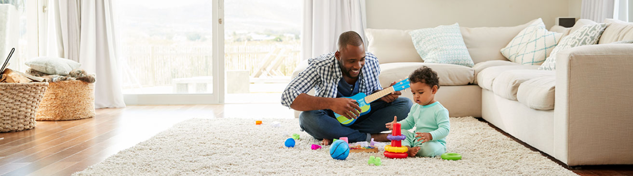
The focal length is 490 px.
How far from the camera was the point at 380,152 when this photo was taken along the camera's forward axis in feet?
7.09

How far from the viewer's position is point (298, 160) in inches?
79.1

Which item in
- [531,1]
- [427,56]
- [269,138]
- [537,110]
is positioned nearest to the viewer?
[537,110]

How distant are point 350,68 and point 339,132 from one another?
0.35 meters

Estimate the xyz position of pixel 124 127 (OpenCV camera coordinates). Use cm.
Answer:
(-124, 25, 318)

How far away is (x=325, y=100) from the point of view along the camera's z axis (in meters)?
2.08

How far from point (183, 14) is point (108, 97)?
1.02 m

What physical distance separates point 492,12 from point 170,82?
10.3ft

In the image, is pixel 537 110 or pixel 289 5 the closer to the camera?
pixel 537 110

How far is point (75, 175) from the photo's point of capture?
6.01 ft

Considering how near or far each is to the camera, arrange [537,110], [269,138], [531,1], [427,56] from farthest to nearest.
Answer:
[531,1]
[427,56]
[269,138]
[537,110]

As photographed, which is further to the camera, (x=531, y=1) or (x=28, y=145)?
(x=531, y=1)

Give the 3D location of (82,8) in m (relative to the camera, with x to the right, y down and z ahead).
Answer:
(-2.06, -0.70, 4.33)

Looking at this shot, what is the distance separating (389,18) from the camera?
472cm

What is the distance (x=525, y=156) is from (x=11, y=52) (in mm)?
2991

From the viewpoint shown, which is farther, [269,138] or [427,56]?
[427,56]

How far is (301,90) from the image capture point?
224 cm

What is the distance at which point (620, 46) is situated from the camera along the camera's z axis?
1853mm

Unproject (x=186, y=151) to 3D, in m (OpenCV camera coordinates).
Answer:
(-0.59, 0.29, 2.25)

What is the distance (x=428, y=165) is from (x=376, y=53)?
7.56 ft

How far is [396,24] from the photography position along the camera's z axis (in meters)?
4.72

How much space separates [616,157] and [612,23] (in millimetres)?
1311

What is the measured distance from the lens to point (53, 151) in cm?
237
